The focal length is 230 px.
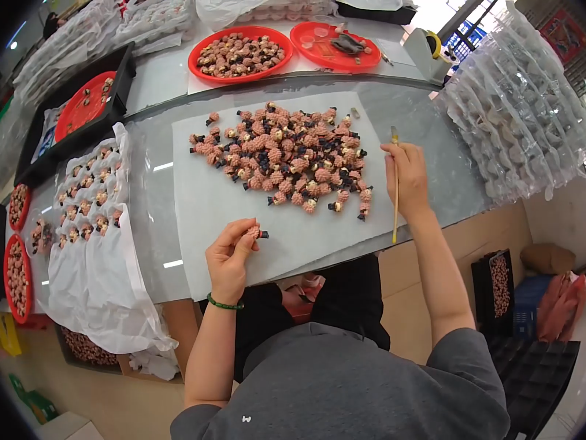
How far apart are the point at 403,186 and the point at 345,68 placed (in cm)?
38.7

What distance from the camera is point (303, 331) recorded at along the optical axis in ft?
1.34

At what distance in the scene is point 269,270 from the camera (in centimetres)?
34.4

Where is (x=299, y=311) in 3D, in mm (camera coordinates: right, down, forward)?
(17, 263, 612)

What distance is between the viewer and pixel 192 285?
317 millimetres

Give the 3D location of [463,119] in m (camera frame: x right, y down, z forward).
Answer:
(0.438, -0.265, 0.417)

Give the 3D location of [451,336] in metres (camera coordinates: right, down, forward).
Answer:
(0.219, 0.165, 0.226)

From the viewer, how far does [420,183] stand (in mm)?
289

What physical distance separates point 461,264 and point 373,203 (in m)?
1.43

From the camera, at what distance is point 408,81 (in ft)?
1.64

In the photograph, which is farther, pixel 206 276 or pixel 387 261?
pixel 387 261

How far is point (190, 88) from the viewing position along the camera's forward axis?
0.41 metres

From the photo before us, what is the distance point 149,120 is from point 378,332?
2.348 ft

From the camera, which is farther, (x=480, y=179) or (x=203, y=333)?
(x=480, y=179)

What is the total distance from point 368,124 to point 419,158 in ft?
0.58

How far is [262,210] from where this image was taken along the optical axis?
0.36 metres

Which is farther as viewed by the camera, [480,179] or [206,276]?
[480,179]

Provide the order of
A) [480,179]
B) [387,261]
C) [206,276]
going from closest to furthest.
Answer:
[206,276] < [480,179] < [387,261]

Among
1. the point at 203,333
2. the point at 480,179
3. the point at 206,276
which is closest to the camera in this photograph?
the point at 203,333

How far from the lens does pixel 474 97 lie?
0.34 meters

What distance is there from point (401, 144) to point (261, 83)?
33.6 centimetres

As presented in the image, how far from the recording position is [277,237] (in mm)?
357

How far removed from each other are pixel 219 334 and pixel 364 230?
0.28 metres
